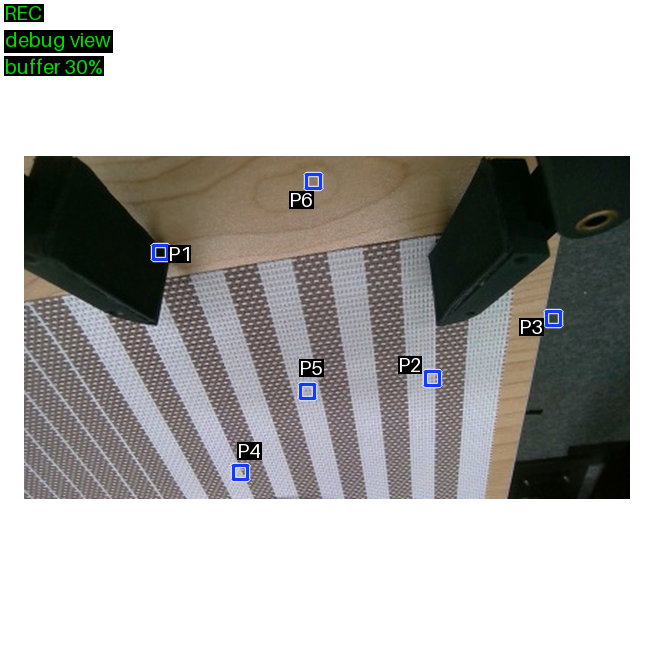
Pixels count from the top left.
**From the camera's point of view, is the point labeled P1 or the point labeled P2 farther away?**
the point labeled P2

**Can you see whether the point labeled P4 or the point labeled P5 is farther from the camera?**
the point labeled P4

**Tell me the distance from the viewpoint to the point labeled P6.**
around 0.088 m

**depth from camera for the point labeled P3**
around 0.827 m

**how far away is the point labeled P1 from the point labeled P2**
around 0.105 m

